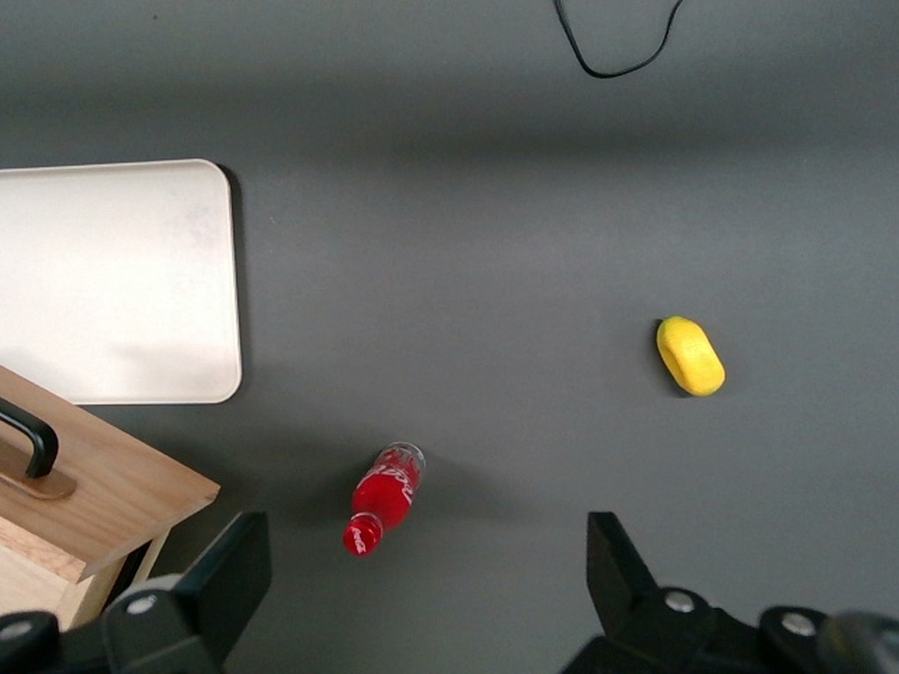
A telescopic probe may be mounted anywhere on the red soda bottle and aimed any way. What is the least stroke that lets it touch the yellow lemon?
Roughly 27 cm
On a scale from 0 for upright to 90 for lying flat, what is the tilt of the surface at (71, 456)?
Roughly 2 deg
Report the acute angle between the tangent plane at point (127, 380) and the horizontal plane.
Roughly 1 deg
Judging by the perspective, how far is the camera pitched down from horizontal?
Roughly 83 deg
